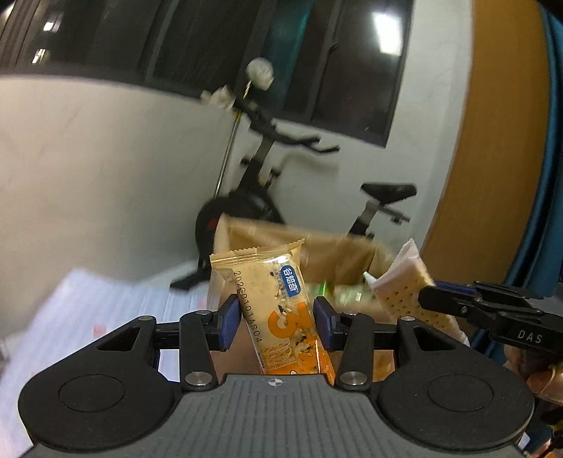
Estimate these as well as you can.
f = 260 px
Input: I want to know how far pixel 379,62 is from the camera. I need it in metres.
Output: 1.24
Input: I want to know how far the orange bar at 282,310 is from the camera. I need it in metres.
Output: 0.14
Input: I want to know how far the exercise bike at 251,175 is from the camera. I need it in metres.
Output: 1.32
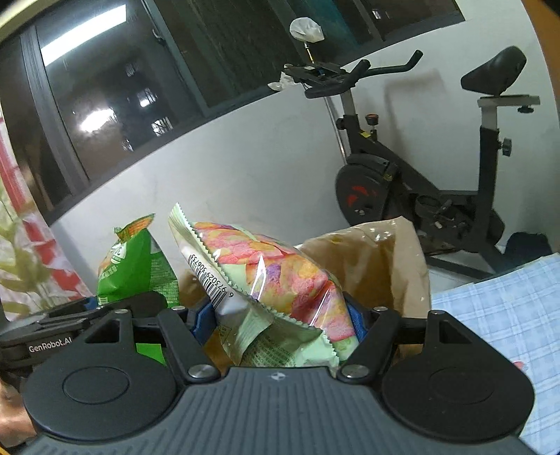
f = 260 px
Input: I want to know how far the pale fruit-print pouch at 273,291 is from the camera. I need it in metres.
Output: 0.12
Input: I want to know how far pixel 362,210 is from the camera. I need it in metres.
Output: 1.24
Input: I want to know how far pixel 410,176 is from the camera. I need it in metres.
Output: 0.93
